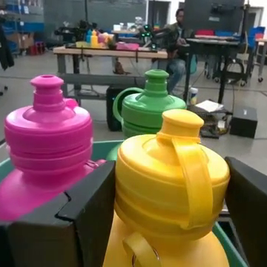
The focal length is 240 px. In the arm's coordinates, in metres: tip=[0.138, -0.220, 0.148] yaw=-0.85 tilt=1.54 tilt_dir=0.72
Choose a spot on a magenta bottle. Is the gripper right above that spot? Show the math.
Magenta bottle: at (50, 158)
Where the gripper would land: (175, 173)
Offset right in the picture ≈ -0.067 m
Offset up in the picture ≈ 0.021 m
Picture right, in the arm's axes = (cos(yaw), sin(yaw)) = (cos(-0.85), sin(-0.85)) = (0.660, -0.751)
Picture up, in the arm's axes = (-sin(yaw), cos(yaw)) = (0.751, 0.660)
Move = offset right × picture right + offset up × picture up = -0.067 × (0.660, -0.751) + 0.021 × (0.751, 0.660) = (-0.028, 0.064) m
Target = tip + move = (0.138, -0.220) + (-0.028, 0.064) = (0.110, -0.156) m
Distance to move = √((-0.028)² + 0.064²) = 0.070 m
Lined up (within 0.02 m)? 0.070 ≥ 0.02, so no
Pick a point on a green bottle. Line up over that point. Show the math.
Green bottle: at (154, 100)
Where the gripper would land: (175, 173)
Offset right in the picture ≈ -0.009 m
Offset up in the picture ≈ 0.076 m
Picture right, in the arm's axes = (cos(yaw), sin(yaw)) = (cos(-0.85), sin(-0.85)) = (0.660, -0.751)
Picture up, in the arm's axes = (-sin(yaw), cos(yaw)) = (0.751, 0.660)
Move = offset right × picture right + offset up × picture up = -0.009 × (0.660, -0.751) + 0.076 × (0.751, 0.660) = (0.051, 0.057) m
Target = tip + move = (0.138, -0.220) + (0.051, 0.057) = (0.189, -0.163) m
Distance to move = √(0.051² + 0.057²) = 0.076 m
Already lined up (within 0.02 m)? 0.076 ≥ 0.02, so no
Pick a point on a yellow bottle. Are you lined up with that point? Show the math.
Yellow bottle: at (171, 186)
Where the gripper would land: (175, 173)
Offset right in the picture ≈ -0.004 m
Offset up in the picture ≈ -0.026 m
Picture right, in the arm's axes = (cos(yaw), sin(yaw)) = (cos(-0.85), sin(-0.85)) = (0.660, -0.751)
Picture up, in the arm's axes = (-sin(yaw), cos(yaw)) = (0.751, 0.660)
Move = offset right × picture right + offset up × picture up = -0.004 × (0.660, -0.751) + (-0.026) × (0.751, 0.660) = (-0.022, -0.014) m
Target = tip + move = (0.138, -0.220) + (-0.022, -0.014) = (0.116, -0.234) m
Distance to move = √((-0.022)² + (-0.014)²) = 0.026 m
Lined up (within 0.02 m)? 0.026 ≥ 0.02, so no
